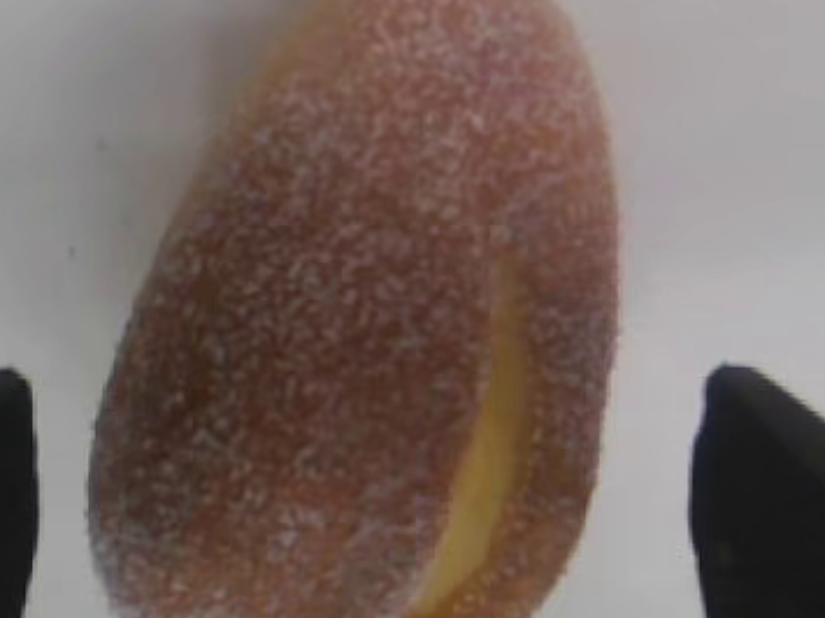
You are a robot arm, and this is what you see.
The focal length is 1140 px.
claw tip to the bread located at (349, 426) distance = 0.3 centimetres
